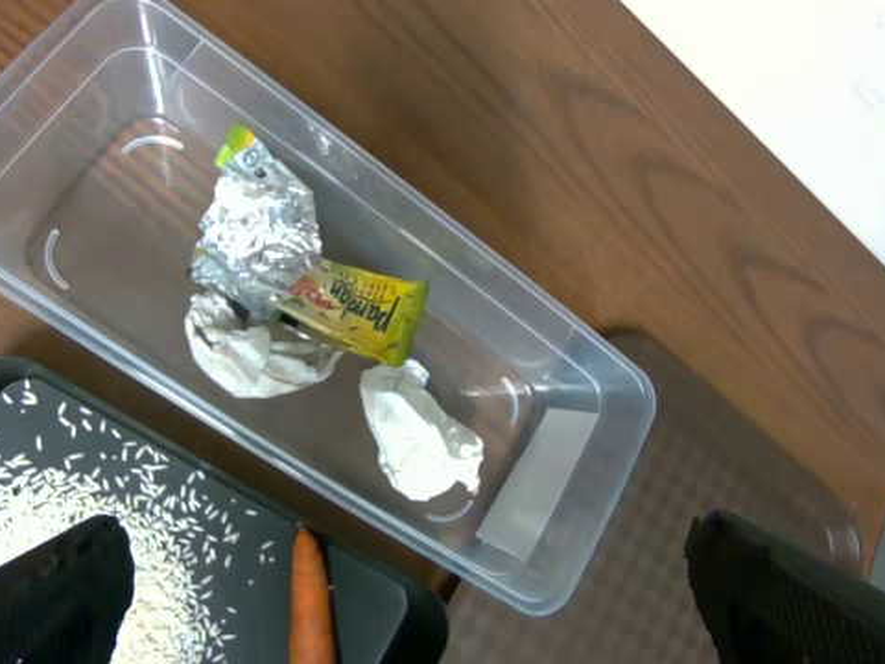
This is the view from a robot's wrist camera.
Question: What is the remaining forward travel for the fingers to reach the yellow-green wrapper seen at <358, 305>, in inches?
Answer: About 8.9 in along the axis.

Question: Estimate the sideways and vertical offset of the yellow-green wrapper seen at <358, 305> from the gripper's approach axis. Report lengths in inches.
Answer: You'd move 1.0 in left and 2.2 in down.

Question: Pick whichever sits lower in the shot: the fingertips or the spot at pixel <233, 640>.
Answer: In the shot, the spot at pixel <233, 640> appears lower than the fingertips.

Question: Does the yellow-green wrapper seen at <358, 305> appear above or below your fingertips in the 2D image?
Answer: In the 2D image, the yellow-green wrapper seen at <358, 305> is above the fingertips.

